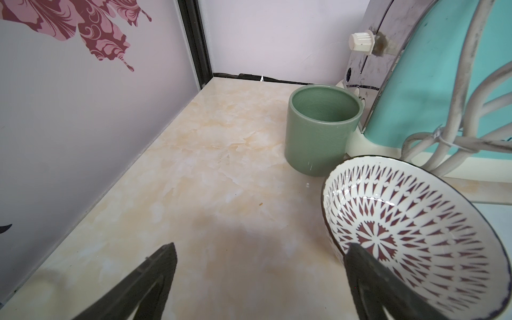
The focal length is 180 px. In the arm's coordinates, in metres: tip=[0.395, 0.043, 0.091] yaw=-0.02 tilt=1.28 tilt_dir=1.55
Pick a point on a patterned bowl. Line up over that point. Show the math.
Patterned bowl: pixel (390, 208)
Spot straight below the gripper: (260, 292)
Error right in the picture ≈ 0.122 m
Error up in the picture ≈ 0.053 m
Picture right, in the arm's axes = (cos(yaw), sin(yaw)) = (cos(-0.02), sin(-0.02)) = (1.000, -0.020)
Picture up, in the arm's axes = (-sin(yaw), cos(yaw)) = (0.020, 1.000)
Move = error right * picture right + error up * picture up = 0.122 * (1.000, -0.020) + 0.053 * (0.020, 1.000) = (0.123, 0.051) m
New position = tip + move = (0.395, 0.043) + (0.123, 0.051) = (0.518, 0.094) m
Length of the move = sqrt(0.123^2 + 0.051^2) = 0.133 m
Already lined up (within 0.02 m)? 0.133 >= 0.02, so no
